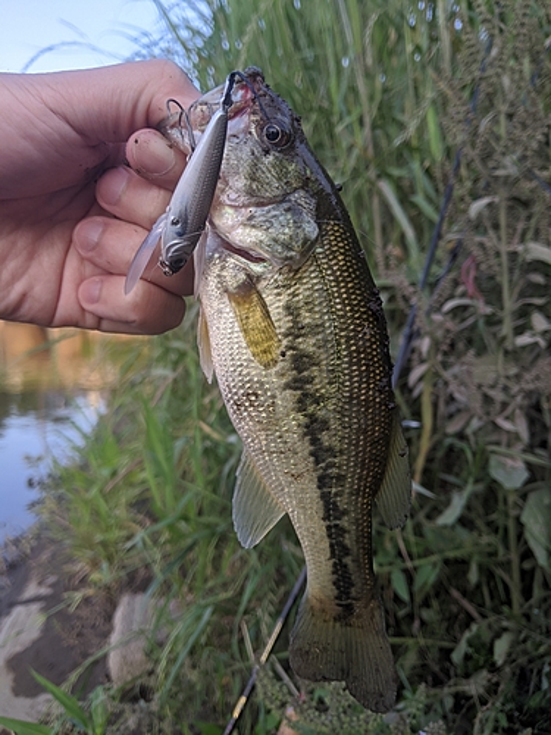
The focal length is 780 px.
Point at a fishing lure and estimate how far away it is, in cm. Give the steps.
Pixel: (187, 199)
Endpoints: (128, 293), (237, 72)
Size in pixels = sqrt((237 - 128)**2 + (293 - 72)**2) = 246 px
True size ~ 9.7 cm
Depth = focal length * true size / size in pixels = 780 * 9.7 / 246 = 30.8 cm
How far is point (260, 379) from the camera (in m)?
0.347
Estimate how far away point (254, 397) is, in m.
0.349
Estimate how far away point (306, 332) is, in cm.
34.4
